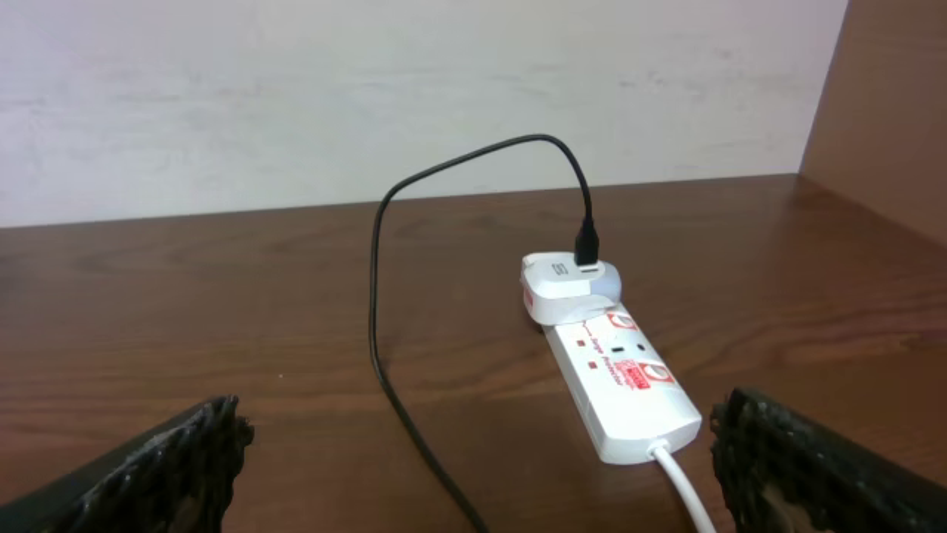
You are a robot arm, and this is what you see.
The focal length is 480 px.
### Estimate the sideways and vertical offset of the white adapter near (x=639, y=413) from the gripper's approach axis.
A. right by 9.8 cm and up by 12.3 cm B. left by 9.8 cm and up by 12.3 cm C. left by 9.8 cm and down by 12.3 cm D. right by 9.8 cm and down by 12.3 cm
D.

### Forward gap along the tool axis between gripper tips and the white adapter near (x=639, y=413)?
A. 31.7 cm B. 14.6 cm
B.

